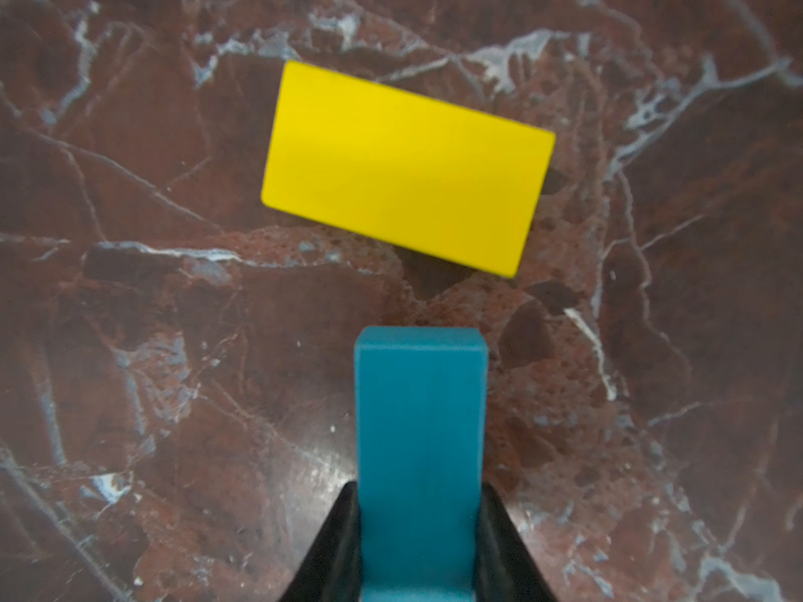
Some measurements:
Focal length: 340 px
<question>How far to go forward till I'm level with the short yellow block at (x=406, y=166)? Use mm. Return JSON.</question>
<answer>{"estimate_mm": 15}</answer>
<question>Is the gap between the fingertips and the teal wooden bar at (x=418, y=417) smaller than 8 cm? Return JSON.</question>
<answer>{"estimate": true}</answer>
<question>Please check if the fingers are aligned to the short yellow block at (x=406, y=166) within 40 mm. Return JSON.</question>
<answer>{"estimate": false}</answer>
